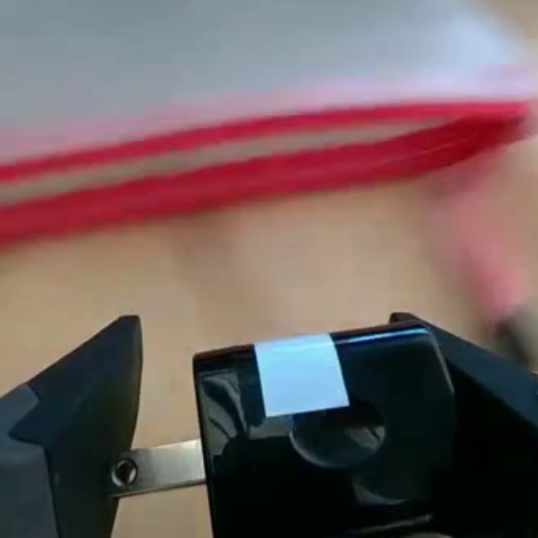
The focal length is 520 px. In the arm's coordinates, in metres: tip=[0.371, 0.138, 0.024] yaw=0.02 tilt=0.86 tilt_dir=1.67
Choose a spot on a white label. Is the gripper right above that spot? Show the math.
White label: pixel (301, 377)
Spot straight below the gripper: (271, 387)
Offset right in the image ≈ 0.004 m
Offset up in the image ≈ -0.017 m
Image right, in the arm's axes = (cos(yaw), sin(yaw)) = (cos(0.02), sin(0.02)) = (1.000, 0.020)
Image up, in the arm's axes = (-sin(yaw), cos(yaw)) = (-0.020, 1.000)
Move = offset right · image right + offset up · image up = 0.004 · (1.000, 0.020) + (-0.017) · (-0.020, 1.000) = (0.004, -0.017) m
New position = tip + move = (0.371, 0.138) + (0.004, -0.017) = (0.375, 0.121) m
Length of the move = √(0.004² + (-0.017)²) = 0.017 m
Lined up (within 0.02 m)? 0.017 < 0.02, so yes
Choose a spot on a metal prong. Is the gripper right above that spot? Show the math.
Metal prong: pixel (162, 466)
Spot straight below the gripper: (271, 387)
Offset right in the image ≈ -0.018 m
Offset up in the image ≈ -0.028 m
Image right, in the arm's axes = (cos(yaw), sin(yaw)) = (cos(0.02), sin(0.02)) = (1.000, 0.020)
Image up, in the arm's axes = (-sin(yaw), cos(yaw)) = (-0.020, 1.000)
Move = offset right · image right + offset up · image up = -0.018 · (1.000, 0.020) + (-0.028) · (-0.020, 1.000) = (-0.017, -0.028) m
New position = tip + move = (0.371, 0.138) + (-0.017, -0.028) = (0.354, 0.110) m
Length of the move = √((-0.017)² + (-0.028)²) = 0.033 m
Lined up (within 0.02 m)? 0.033 ≥ 0.02, so no
